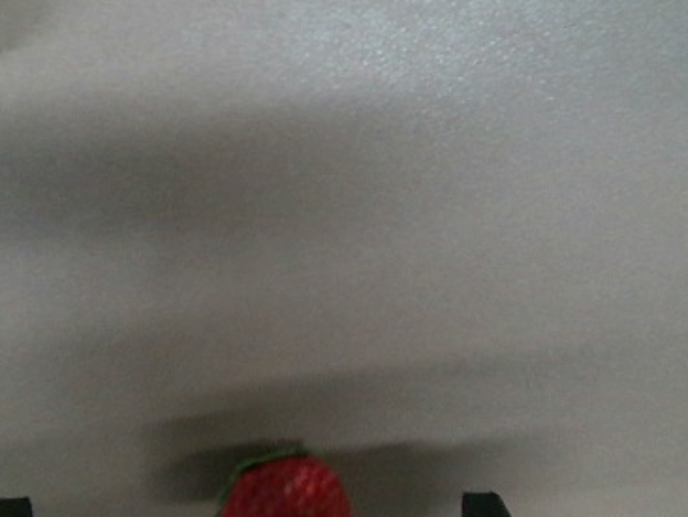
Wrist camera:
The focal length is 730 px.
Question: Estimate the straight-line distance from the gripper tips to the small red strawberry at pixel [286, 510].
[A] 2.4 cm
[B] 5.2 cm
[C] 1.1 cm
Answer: C

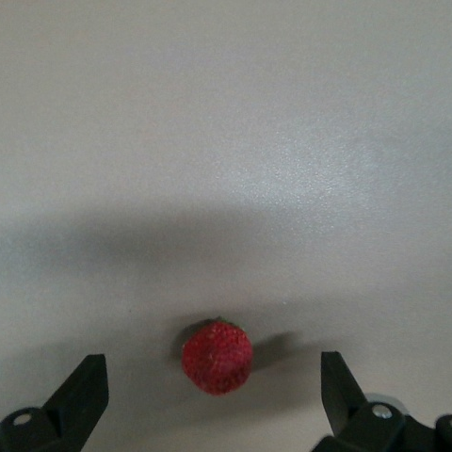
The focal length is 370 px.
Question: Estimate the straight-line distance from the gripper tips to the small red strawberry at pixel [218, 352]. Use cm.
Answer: 0.6 cm

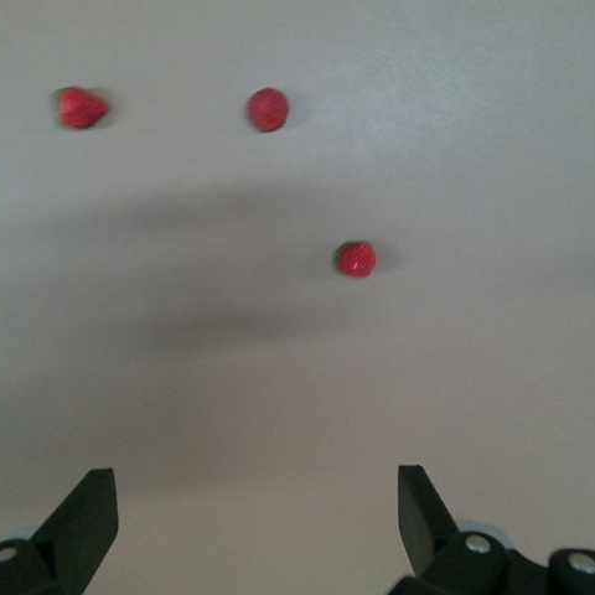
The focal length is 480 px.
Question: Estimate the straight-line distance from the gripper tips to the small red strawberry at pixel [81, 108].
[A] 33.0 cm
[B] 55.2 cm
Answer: A

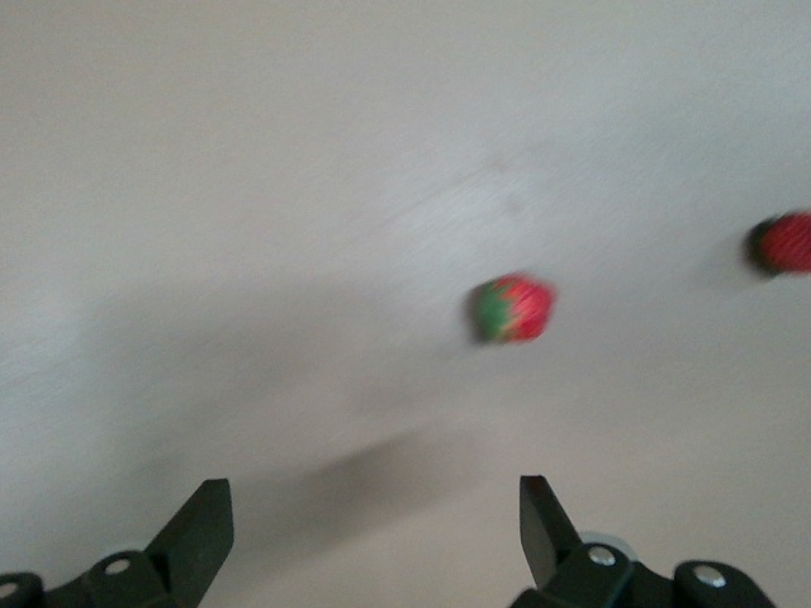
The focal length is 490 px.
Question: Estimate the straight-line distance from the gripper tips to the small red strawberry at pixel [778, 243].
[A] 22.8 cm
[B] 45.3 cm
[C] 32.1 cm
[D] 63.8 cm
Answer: A

